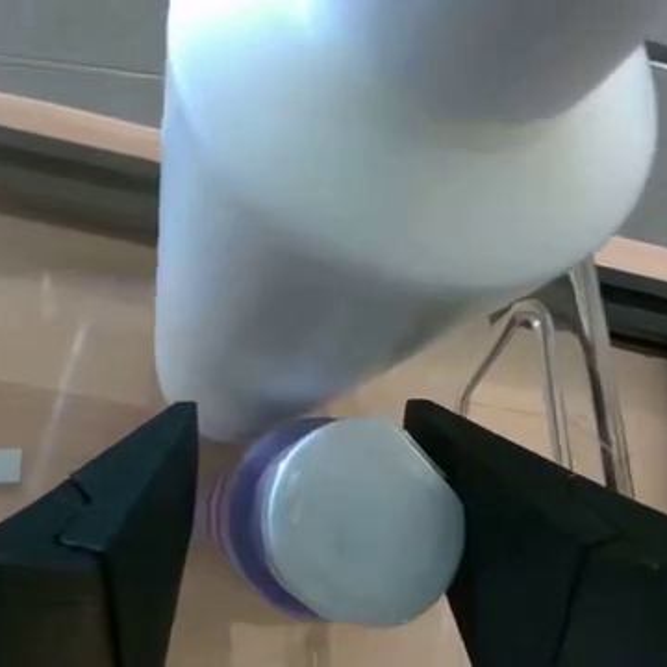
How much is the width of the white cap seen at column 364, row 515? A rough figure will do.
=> 1 in.
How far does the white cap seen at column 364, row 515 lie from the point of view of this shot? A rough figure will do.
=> 3 in.
